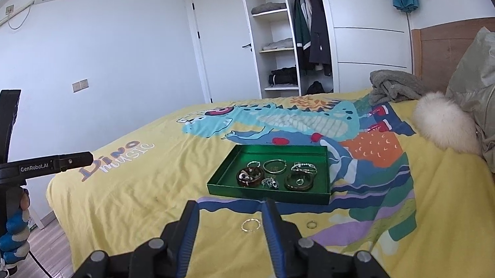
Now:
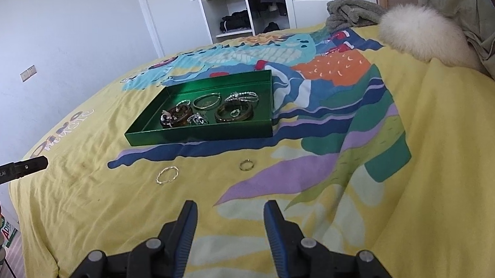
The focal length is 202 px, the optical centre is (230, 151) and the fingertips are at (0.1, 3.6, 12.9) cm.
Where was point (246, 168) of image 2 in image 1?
[311, 226]
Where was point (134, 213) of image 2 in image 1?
[223, 251]
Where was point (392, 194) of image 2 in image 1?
[402, 249]
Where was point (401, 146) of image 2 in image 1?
[412, 219]
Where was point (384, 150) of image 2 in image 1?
[401, 221]
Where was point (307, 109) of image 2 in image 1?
[353, 185]
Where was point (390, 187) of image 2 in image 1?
[401, 244]
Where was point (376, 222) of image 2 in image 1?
[391, 264]
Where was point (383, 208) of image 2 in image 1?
[396, 257]
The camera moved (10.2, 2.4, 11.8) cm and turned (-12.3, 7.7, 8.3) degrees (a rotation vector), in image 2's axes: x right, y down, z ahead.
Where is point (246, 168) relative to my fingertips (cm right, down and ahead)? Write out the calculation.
Same point in image 1: (311, 226)
Lens distortion: too large to triangulate
Depth ~ 27.9 cm
Right of the camera = (x - centre x) * depth / focal length = (246 - 230) * 27.9 / 202 = 2.2 cm
Down from the camera = (y - centre y) * depth / focal length = (168 - 151) * 27.9 / 202 = 2.3 cm
From the fingertips = (right, down, depth) - fingertips = (2.2, 2.3, 27.9) - (0.1, 3.6, 12.9) = (2.1, -1.3, 15.0) cm
Would closing now pinch that exact spot? no
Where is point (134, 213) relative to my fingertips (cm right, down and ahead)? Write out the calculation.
Same point in image 1: (223, 251)
Lens distortion: too large to triangulate
Depth ~ 26.2 cm
Right of the camera ~ -14.2 cm
Down from the camera ~ 9.0 cm
From the fingertips = (right, down, depth) - fingertips = (-14.2, 9.0, 26.2) - (0.1, 3.6, 12.9) = (-14.3, 5.4, 13.3) cm
Would closing now pinch that exact spot? no
